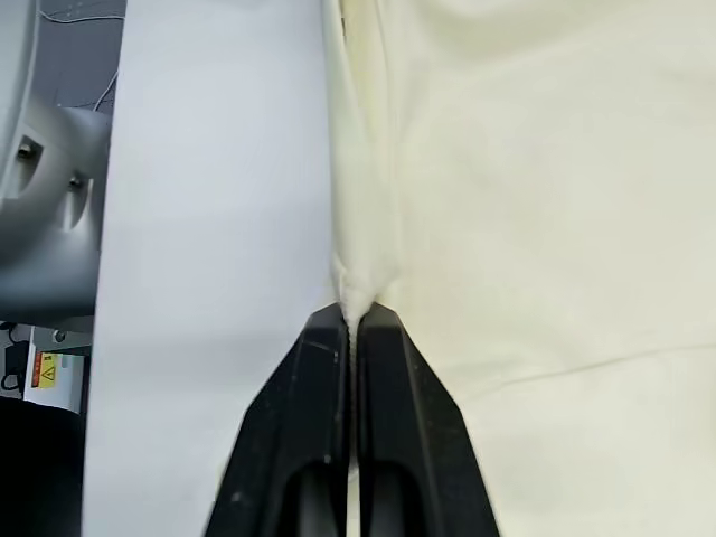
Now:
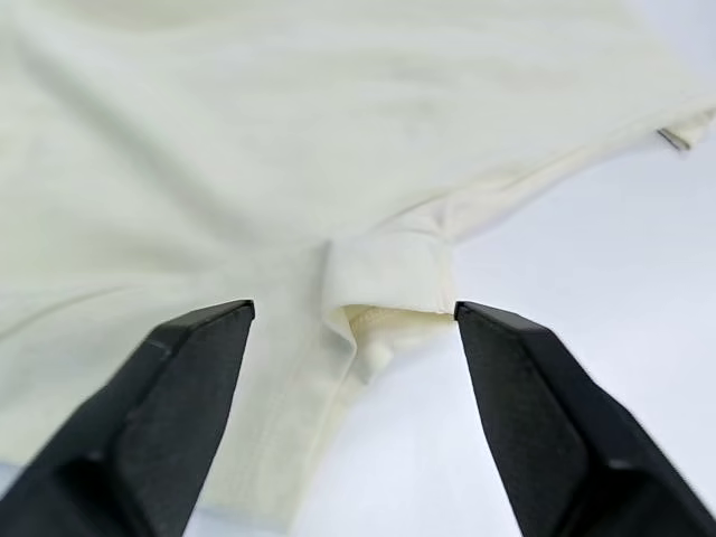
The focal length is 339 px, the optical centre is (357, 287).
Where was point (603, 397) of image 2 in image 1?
on the gripper
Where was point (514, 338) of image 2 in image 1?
on the gripper
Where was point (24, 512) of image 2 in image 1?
on the gripper
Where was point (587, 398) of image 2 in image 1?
on the gripper
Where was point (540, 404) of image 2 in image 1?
on the gripper
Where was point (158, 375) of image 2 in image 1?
on the gripper
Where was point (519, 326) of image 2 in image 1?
on the gripper
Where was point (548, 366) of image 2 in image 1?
on the gripper
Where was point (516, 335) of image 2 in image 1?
on the gripper
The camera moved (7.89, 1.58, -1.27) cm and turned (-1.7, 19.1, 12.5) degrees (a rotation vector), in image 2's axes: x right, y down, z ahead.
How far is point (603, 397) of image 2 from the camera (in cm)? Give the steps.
In image 1: it moves with the camera, so can't triangulate
Estimated depth ≈ 5.7 cm
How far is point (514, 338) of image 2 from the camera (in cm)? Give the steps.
In image 1: it moves with the camera, so can't triangulate
Estimated depth ≈ 6.8 cm
